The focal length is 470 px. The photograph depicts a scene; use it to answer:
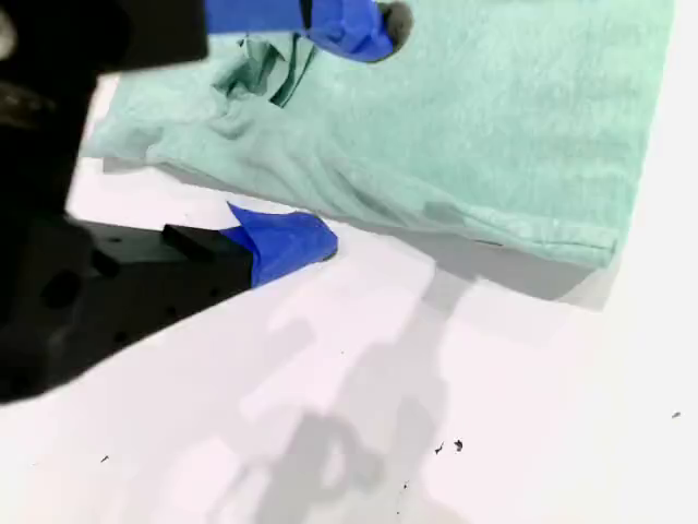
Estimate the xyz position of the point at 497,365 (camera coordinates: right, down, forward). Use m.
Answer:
(0.038, 0.038, 0.143)

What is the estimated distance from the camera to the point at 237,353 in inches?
7.67

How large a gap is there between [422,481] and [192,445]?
10.2 centimetres

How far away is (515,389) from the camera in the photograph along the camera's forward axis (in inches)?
5.50

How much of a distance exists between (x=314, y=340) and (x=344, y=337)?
0.01 m

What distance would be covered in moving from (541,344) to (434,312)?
35 mm

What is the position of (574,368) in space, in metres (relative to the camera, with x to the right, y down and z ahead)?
(0.057, 0.036, 0.134)

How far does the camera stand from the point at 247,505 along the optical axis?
176mm

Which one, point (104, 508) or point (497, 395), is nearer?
point (497, 395)

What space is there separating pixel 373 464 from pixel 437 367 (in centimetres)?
4.1

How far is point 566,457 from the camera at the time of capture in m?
0.13

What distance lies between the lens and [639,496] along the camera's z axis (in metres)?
0.12

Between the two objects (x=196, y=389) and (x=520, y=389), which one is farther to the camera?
(x=196, y=389)

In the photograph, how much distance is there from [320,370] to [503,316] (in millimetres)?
71

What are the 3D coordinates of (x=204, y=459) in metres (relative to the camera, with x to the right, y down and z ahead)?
(-0.067, 0.091, 0.191)

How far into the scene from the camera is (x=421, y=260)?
163mm

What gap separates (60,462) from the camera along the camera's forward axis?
233 mm

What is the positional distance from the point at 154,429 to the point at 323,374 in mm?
92

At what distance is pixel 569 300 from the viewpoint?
13.9 cm

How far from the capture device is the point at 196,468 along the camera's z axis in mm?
192
